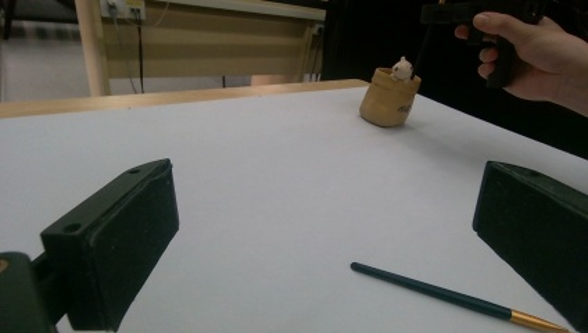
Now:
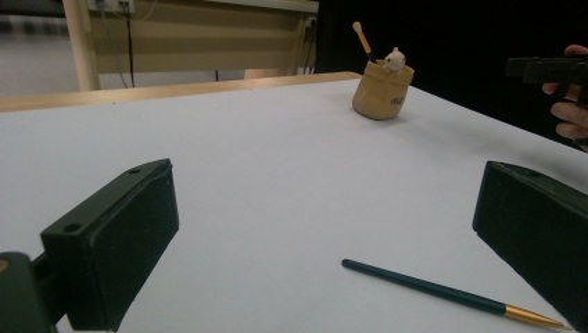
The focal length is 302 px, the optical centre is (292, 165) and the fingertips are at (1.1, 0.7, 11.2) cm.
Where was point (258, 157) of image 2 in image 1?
[267, 162]
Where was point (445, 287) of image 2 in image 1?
[451, 292]
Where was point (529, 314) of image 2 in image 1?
[534, 319]
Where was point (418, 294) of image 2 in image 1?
[425, 298]
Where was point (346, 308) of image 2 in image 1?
[353, 309]
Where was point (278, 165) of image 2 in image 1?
[286, 170]
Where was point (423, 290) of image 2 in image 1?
[430, 294]
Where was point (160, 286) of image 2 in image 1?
[160, 286]
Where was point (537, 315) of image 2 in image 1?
[542, 321]
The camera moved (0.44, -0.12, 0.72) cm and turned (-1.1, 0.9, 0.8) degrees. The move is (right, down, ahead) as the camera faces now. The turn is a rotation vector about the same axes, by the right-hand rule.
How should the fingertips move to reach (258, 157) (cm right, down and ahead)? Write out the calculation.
Same point in image 1: (267, 162)
Lens distortion: small
Without the rotation = (267, 162) rotated by (1.1, -0.9, -0.8) degrees = (262, 157)
Disparity in x = 262 − 258 = 4 px, too small to triangulate
Estimated depth ≈ 31.4 cm
Right of the camera = (x − centre x) × depth / focal length = (258 − 292) × 31.4 / 302 = -3.5 cm
Down from the camera = (y − centre y) × depth / focal length = (157 − 165) × 31.4 / 302 = -0.8 cm
Offset = (right, down, depth) − fingertips = (-3.5, -0.8, 31.4) − (1.1, 0.7, 11.2) = (-4.6, -1.5, 20.2) cm
Would the fingertips close on that exact spot? no
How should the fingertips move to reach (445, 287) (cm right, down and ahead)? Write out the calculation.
Same point in image 1: (451, 292)
Lens distortion: small
Without the rotation = (451, 292) rotated by (1.1, -0.9, -0.8) degrees = (445, 282)
Disparity in y = 282 − 287 = -5 px, too small to triangulate
Estimated depth ≈ 20.2 cm
Right of the camera ≈ 10.4 cm
Down from the camera ≈ 8.3 cm
Offset = (right, down, depth) − fingertips = (10.4, 8.3, 20.2) − (1.1, 0.7, 11.2) = (9.3, 7.6, 9.0) cm
Would the fingertips close on that exact spot? no
